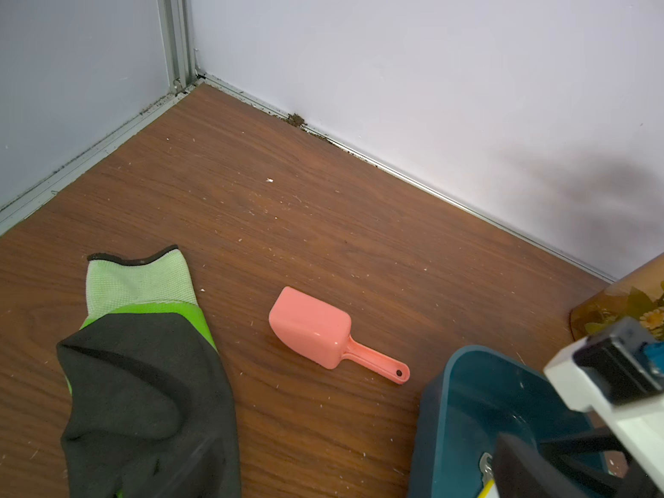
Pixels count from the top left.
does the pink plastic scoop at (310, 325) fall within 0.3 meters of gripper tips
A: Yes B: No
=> A
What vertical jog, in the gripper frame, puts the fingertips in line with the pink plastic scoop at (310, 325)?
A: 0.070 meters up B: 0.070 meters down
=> B
